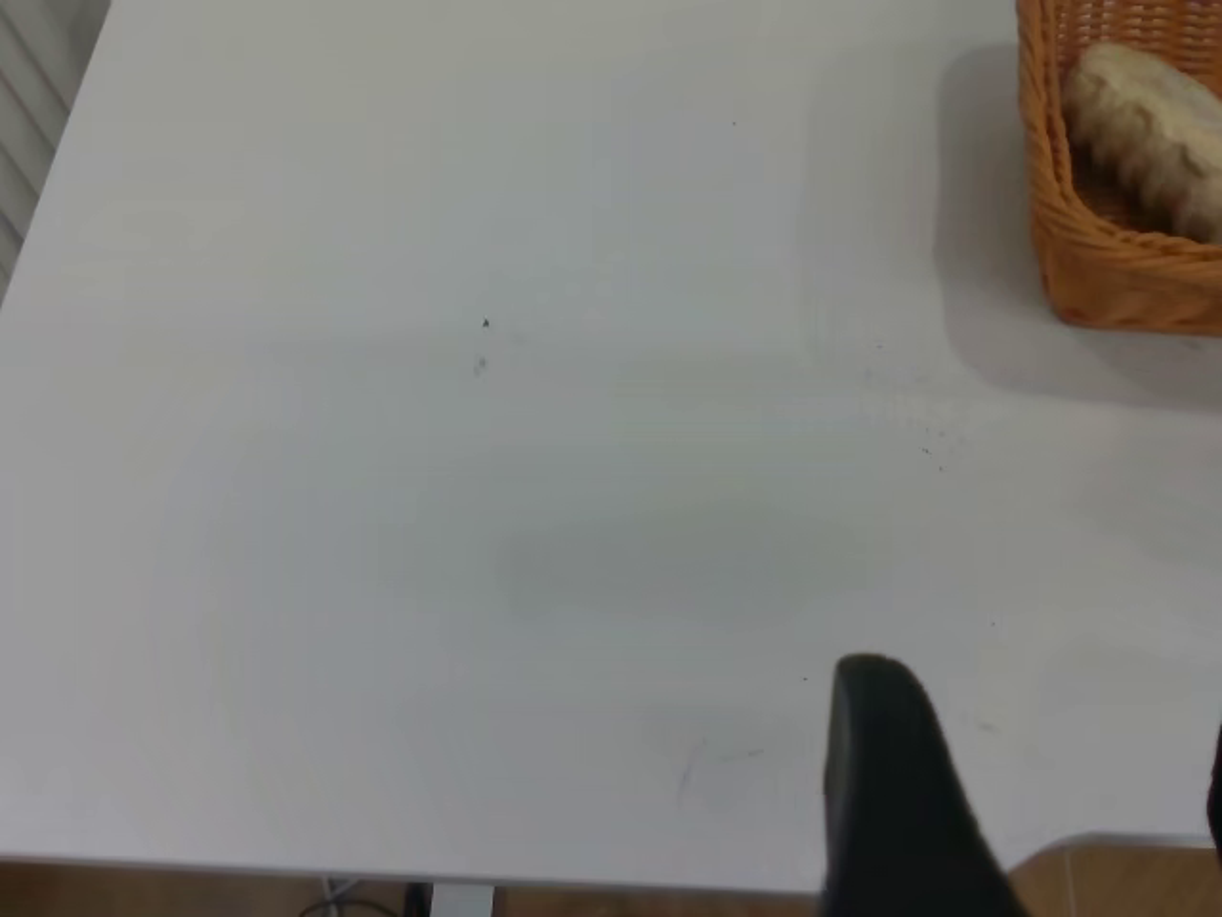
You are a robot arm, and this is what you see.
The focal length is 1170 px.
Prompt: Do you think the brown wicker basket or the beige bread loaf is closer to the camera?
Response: brown wicker basket

